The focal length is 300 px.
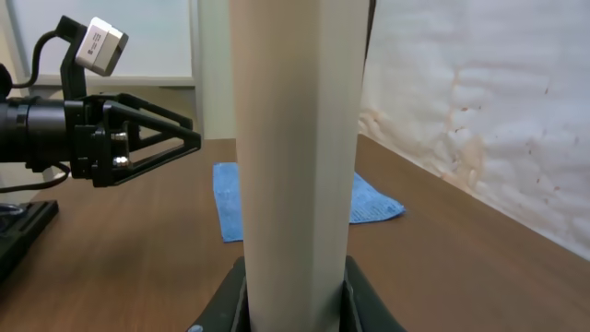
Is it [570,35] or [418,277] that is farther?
[570,35]

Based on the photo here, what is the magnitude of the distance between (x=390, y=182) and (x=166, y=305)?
1.615 ft

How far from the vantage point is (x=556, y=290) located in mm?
369

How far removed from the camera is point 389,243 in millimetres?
446

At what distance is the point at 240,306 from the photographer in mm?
75

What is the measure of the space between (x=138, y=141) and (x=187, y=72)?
1.154m

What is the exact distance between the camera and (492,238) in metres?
0.467

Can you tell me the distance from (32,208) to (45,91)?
98.1 centimetres

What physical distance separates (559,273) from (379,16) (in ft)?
2.511

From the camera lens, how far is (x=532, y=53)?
1.616 ft

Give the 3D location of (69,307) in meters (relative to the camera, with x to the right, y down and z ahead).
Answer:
(-0.234, 0.146, 0.314)

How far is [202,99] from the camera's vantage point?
1516 millimetres

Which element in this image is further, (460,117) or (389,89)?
(389,89)

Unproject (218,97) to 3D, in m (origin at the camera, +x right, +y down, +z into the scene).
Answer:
(-0.393, -0.371, 1.577)

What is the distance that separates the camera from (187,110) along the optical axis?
56.21 inches

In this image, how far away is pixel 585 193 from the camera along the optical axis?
0.431 meters

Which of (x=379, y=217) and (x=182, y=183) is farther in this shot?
(x=182, y=183)

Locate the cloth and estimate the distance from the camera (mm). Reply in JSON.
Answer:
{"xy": [374, 203], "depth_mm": 550}
